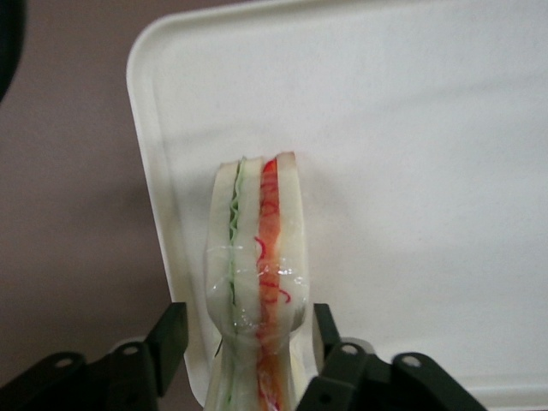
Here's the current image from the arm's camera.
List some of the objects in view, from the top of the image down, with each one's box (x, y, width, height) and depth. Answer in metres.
1. white tray: [128, 0, 420, 409], 0.194 m
2. wrapped sandwich: [205, 152, 103, 259], 0.143 m

